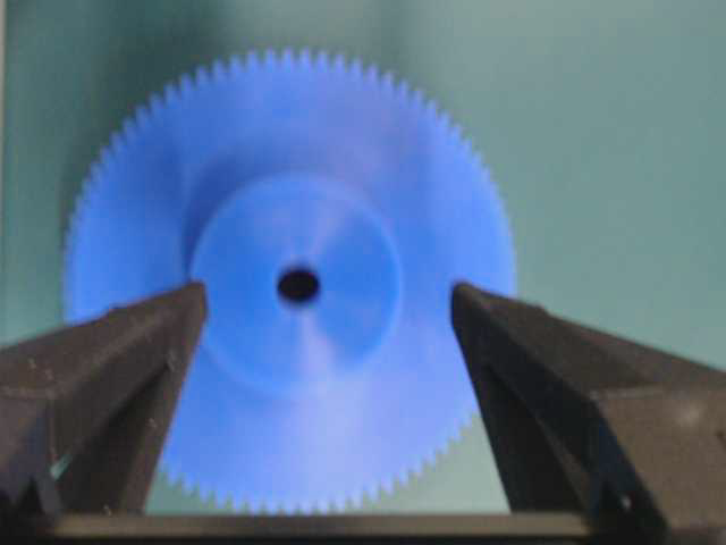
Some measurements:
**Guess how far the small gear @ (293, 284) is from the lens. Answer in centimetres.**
19.6 centimetres

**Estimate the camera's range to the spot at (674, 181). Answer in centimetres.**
22.5 centimetres

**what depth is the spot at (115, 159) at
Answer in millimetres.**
191 millimetres

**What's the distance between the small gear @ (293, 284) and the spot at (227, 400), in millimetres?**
36 millimetres

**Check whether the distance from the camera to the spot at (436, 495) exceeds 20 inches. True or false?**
false

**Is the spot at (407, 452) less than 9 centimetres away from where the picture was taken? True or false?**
false

